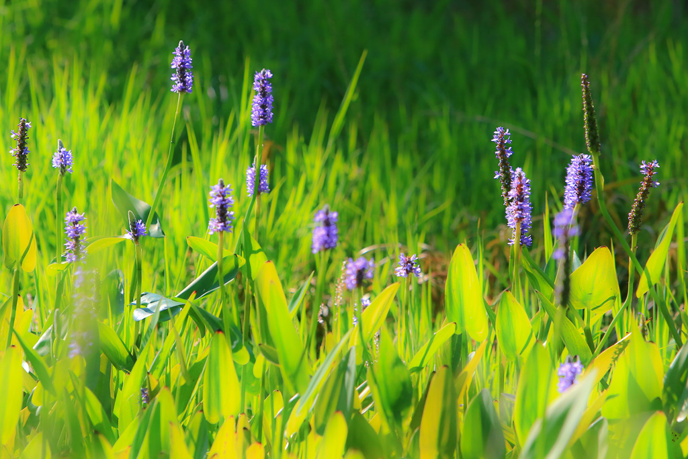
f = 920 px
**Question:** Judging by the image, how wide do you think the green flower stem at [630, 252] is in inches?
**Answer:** Roughly 0.3 in

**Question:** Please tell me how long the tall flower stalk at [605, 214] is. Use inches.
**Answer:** Roughly 12.9 in

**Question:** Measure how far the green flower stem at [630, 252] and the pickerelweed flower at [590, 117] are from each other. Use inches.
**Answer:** Roughly 7.0 in

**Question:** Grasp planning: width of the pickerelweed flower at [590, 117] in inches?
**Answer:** Roughly 0.6 in

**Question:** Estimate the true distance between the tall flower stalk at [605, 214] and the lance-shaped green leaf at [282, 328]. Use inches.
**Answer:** Roughly 16.0 in

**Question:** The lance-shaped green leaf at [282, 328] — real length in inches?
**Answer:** Roughly 5.7 in

